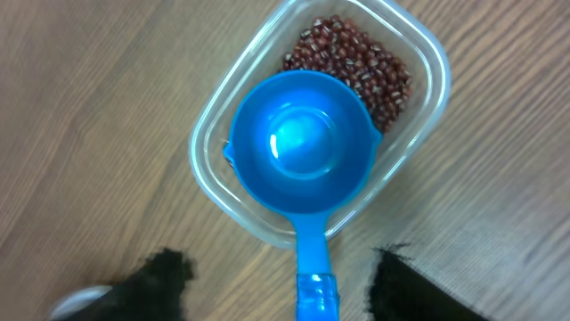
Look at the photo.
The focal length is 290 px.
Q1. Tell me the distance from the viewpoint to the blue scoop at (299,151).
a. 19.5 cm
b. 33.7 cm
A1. a

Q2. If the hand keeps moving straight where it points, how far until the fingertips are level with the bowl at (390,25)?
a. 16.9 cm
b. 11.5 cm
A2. b

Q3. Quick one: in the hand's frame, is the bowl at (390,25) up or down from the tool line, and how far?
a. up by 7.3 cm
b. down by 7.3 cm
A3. a

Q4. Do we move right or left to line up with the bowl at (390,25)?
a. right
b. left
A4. a

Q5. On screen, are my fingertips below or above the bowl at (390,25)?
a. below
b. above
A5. a

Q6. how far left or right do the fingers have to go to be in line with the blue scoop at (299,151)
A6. Right by 1.1 cm.

